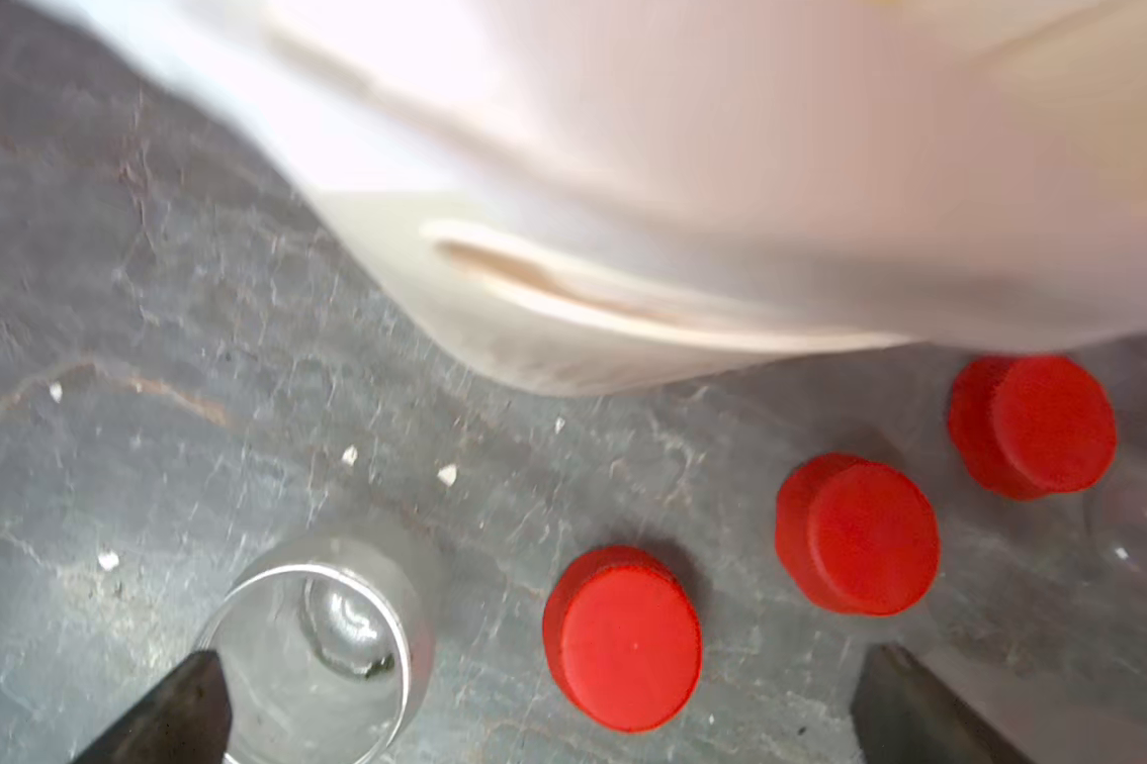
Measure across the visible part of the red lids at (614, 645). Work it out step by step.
Physical size ~ 6.7 cm
Edge pixels: (559, 686), (686, 593)
Apparent size = sqrt((686 - 559)**2 + (686 - 593)**2) = 157 px
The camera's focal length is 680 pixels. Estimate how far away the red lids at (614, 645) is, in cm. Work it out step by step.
Depth = focal length * physical size / apparent size = 680 * 6.7 / 157 = 29.0 cm
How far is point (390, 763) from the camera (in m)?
0.309
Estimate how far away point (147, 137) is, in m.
0.359
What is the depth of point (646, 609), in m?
0.302
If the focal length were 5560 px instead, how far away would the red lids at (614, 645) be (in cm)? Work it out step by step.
Depth = focal length * physical size / apparent size = 5560 * 6.7 / 157 = 237.3 cm
